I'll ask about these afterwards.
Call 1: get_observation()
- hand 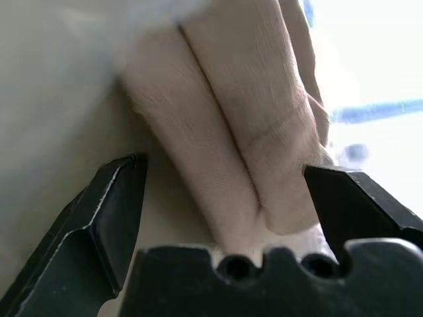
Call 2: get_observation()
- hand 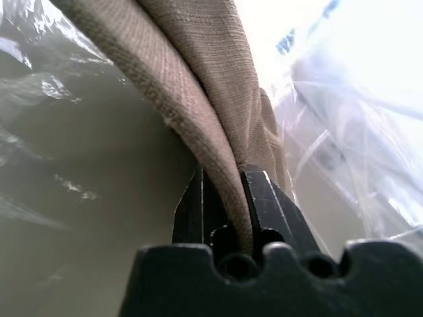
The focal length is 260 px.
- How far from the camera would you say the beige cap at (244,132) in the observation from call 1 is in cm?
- 10.1 cm
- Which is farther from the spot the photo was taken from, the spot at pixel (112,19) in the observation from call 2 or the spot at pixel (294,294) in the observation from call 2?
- The spot at pixel (112,19) in the observation from call 2
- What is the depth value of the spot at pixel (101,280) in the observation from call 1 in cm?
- 6.5 cm
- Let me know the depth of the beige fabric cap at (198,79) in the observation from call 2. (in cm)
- 7.6 cm
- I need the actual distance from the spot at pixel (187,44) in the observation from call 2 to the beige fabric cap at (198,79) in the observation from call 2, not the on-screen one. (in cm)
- 1.0 cm
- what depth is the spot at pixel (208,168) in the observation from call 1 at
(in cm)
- 9.7 cm
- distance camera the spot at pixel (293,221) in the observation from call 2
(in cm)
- 6.4 cm
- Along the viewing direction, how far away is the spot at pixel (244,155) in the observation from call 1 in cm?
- 10.7 cm
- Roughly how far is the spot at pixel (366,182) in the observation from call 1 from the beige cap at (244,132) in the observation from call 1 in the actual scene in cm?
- 4.5 cm
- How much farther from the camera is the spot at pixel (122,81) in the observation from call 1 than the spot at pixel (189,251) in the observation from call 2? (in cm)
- 2.7 cm
